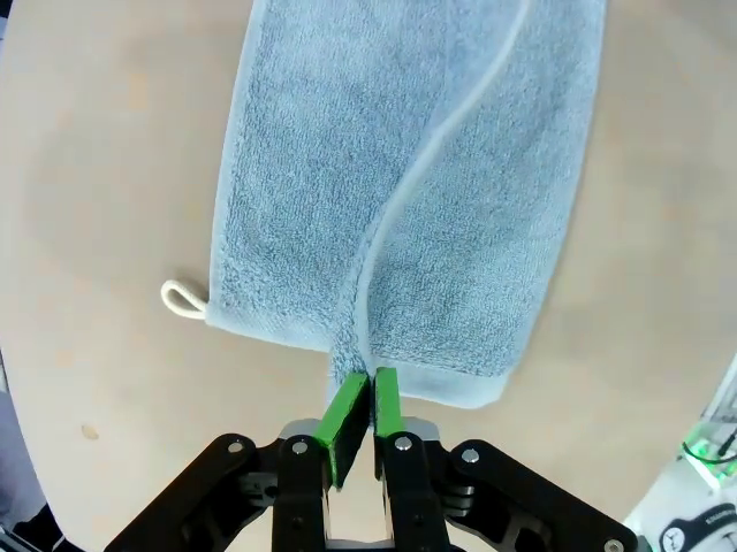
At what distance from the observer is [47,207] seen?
0.718ft

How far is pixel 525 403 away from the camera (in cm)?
25.4

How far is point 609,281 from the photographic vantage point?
0.733 ft

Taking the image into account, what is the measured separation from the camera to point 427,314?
0.220 m

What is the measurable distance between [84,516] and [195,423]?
25.9 cm

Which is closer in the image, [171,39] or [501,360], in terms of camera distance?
[171,39]

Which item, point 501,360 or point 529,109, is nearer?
point 529,109

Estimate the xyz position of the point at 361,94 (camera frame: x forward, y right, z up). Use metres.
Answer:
(0.194, -0.003, 0.094)

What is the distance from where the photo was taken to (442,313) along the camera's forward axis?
22.0cm

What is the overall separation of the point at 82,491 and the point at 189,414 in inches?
8.30

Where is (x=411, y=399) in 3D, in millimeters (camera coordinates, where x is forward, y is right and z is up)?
(240, 26, -69)

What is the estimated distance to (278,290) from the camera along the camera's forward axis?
0.231 meters

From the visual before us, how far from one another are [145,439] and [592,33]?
40.7cm

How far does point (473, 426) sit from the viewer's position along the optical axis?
0.852ft

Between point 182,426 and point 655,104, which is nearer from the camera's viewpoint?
point 655,104

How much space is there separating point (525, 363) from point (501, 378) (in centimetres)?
1.8

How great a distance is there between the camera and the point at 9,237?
22.7 centimetres

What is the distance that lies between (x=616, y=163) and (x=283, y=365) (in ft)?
0.753

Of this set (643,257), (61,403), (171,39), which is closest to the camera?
(171,39)

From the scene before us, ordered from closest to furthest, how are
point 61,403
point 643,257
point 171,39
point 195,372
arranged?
point 171,39
point 643,257
point 195,372
point 61,403

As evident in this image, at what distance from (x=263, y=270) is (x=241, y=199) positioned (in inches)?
1.63

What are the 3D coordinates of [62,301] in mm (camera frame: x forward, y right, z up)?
(242, -217, -13)

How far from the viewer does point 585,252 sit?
21.8cm
